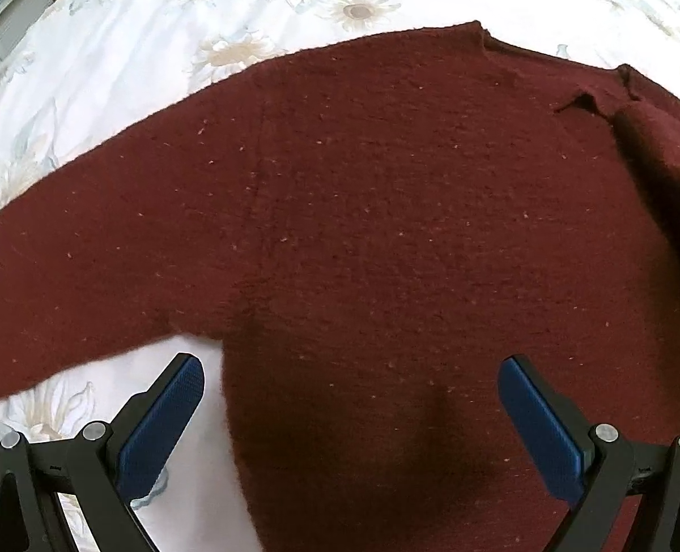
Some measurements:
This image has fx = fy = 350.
<question>Give the depth of the dark red knit sweater seen at (375, 224) relative to the camera. Use cm. Answer in a sentence.</question>
<answer>The camera is 17.2 cm from the dark red knit sweater seen at (375, 224).</answer>
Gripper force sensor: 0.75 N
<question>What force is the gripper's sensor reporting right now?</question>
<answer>0.75 N</answer>
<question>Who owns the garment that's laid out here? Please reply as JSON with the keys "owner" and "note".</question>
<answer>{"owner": null, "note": "The photo can't show who owns the garment."}</answer>
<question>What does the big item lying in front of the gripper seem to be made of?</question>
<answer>It seems to be made of a soft, slightly fuzzy knitted fabric.</answer>
<question>Which of these is closer to the viewer: the spot at (256, 195) or the spot at (216, 439)? Tell me briefly.</question>
<answer>The nearer one is the spot at (216, 439).</answer>
<question>What's the distance between the dark red knit sweater seen at (375, 224) and the spot at (184, 13) (cm)? Tell me briefly.</question>
<answer>Roughly 32.2 cm.</answer>
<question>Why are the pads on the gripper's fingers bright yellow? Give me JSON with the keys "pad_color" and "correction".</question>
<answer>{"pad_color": "blue", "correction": "The pads on the gripper's fingers are blue, not bright yellow."}</answer>
